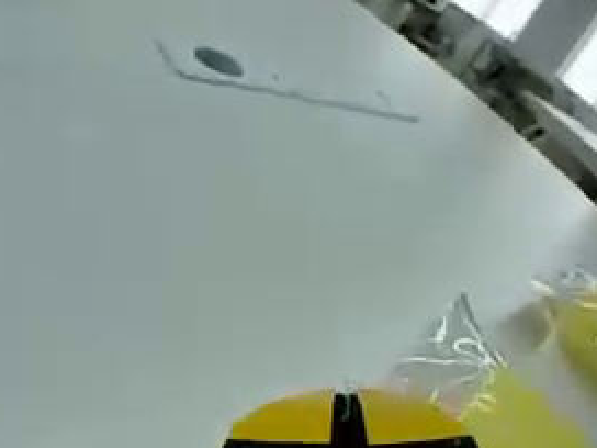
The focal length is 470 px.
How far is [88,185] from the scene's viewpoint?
0.584 ft

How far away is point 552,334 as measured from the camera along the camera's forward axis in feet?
0.902

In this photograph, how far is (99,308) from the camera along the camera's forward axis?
0.463 feet

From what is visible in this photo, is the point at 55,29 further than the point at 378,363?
Yes

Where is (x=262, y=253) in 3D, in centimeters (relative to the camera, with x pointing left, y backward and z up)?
(1.6, -20.4, -1.3)

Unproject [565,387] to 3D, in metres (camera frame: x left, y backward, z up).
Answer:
(-0.156, -0.235, -0.103)

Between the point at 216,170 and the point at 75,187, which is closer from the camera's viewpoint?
the point at 75,187

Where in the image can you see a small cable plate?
[218, 60]

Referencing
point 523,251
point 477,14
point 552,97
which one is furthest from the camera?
point 477,14

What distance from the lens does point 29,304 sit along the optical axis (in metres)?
0.127

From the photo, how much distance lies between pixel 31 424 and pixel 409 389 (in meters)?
0.142

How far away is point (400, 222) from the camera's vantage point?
291 millimetres

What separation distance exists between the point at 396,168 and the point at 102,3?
0.269 m

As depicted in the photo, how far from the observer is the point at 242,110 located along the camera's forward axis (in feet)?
0.976

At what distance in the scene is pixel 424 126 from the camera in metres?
0.488

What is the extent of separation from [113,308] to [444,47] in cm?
509.7

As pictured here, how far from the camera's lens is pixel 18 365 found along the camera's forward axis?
0.365ft

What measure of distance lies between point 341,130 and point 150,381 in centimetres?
26.7
